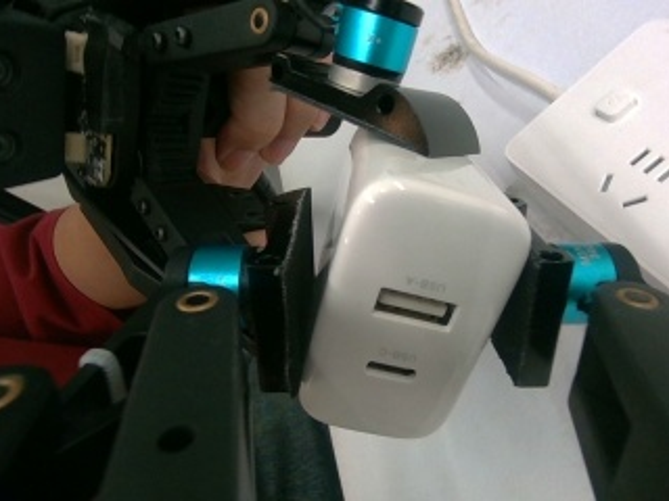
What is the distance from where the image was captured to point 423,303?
84 millimetres

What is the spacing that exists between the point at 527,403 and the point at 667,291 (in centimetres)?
6.6

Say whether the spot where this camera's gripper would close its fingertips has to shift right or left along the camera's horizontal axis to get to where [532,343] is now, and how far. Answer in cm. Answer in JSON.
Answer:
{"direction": "right", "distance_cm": 2.4}

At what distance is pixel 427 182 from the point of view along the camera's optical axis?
0.270ft

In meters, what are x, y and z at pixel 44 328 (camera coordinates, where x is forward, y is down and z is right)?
(0.351, 0.059, -0.218)

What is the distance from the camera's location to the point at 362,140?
0.097m

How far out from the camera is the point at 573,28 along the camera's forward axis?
0.256 meters

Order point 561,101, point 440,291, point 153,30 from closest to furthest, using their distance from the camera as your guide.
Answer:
1. point 440,291
2. point 153,30
3. point 561,101

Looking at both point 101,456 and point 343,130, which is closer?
point 101,456

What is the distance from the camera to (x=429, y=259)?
0.260 feet

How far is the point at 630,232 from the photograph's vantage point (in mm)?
150

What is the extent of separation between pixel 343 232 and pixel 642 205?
0.417 feet

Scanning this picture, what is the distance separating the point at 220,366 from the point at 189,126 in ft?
0.352

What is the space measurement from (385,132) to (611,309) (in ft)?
0.171

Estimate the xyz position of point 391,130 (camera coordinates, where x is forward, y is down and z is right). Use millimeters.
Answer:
(90, -24, 12)

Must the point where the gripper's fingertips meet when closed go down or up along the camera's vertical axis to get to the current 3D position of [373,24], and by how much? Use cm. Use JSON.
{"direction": "up", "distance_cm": 5.3}

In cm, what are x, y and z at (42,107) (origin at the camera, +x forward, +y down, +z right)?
(13.3, -4.1, -8.3)

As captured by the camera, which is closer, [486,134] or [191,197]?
[191,197]

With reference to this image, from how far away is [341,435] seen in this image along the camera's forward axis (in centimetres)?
22.6

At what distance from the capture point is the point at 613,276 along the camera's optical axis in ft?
0.275

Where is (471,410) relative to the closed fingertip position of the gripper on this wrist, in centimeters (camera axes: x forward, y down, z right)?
(7.5, 6.0, 4.3)

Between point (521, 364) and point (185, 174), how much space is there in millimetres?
116

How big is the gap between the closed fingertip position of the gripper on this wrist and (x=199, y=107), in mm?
85

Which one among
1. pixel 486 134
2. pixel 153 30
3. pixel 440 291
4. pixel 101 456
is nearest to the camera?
pixel 101 456

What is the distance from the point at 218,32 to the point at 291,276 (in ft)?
0.197

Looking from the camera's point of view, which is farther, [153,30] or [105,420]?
[153,30]

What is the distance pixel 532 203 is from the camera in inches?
8.53
